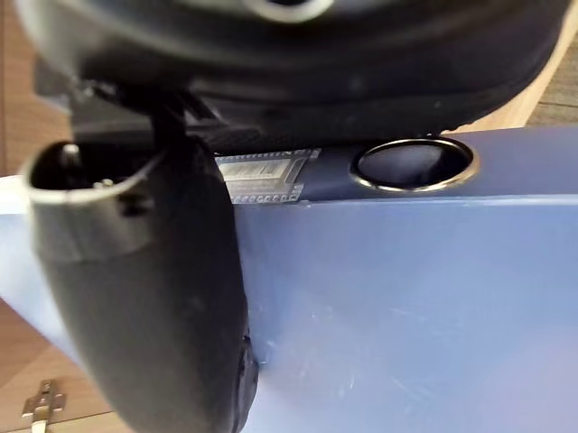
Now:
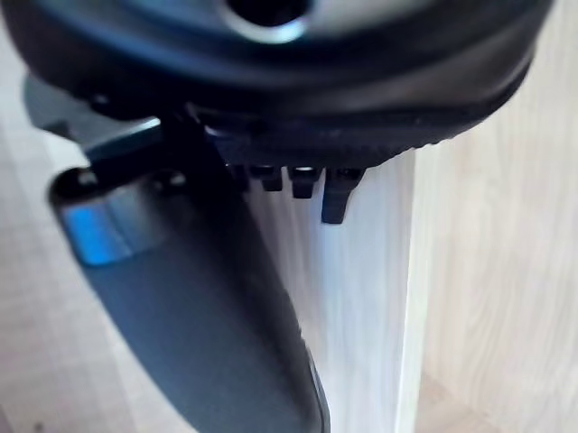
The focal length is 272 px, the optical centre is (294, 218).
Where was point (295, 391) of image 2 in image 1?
on the gripper
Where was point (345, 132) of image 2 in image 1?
on the gripper
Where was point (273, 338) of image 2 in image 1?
on the gripper
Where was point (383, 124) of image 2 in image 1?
on the gripper
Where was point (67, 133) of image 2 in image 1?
on the gripper
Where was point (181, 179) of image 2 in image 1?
on the gripper
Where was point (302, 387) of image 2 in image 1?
on the gripper
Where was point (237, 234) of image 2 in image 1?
on the gripper
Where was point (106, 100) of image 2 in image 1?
on the gripper
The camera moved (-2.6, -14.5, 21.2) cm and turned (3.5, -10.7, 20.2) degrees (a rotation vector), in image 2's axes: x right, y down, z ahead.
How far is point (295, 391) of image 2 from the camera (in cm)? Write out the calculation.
Match in image 1: it moves with the camera, so can't triangulate
Estimated depth ≈ 7.8 cm
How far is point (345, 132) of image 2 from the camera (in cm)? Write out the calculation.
Match in image 1: it moves with the camera, so can't triangulate
Estimated depth ≈ 7.0 cm
